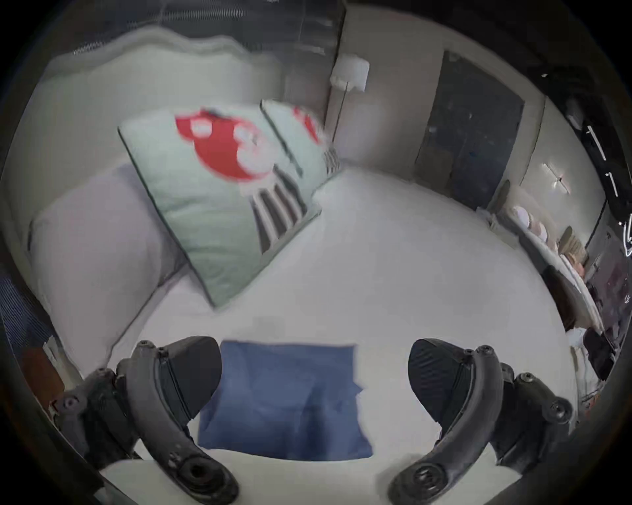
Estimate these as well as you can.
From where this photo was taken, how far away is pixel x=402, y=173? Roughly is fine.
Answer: 232 centimetres
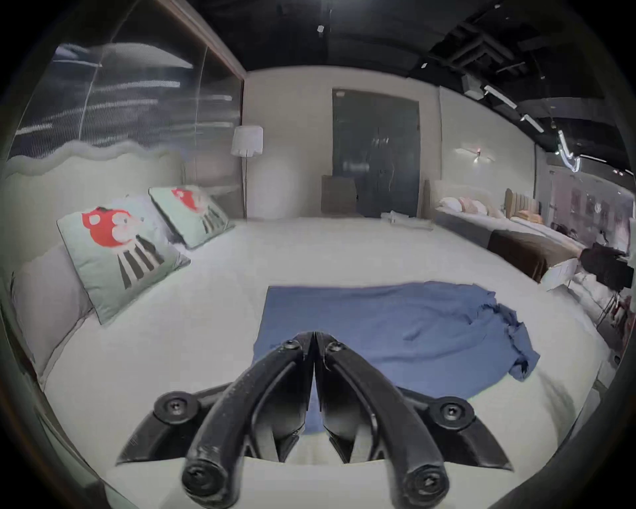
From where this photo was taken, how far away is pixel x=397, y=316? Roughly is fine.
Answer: 36 centimetres
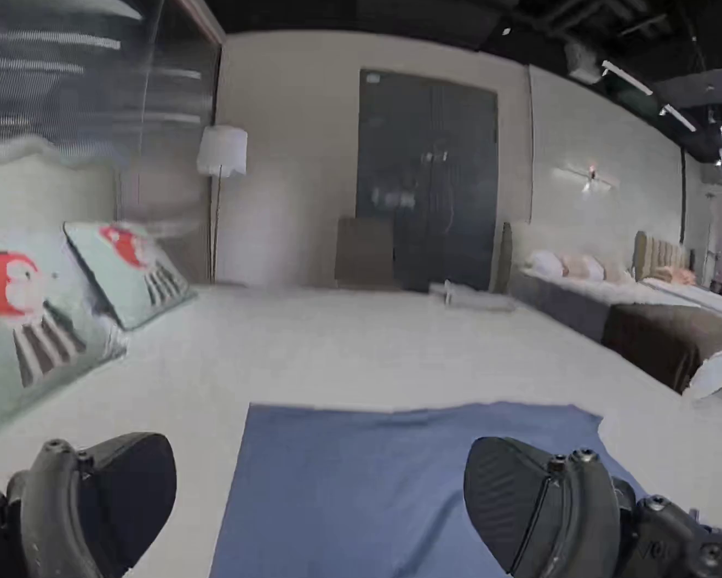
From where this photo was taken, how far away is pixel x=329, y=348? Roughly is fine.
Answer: 75 centimetres
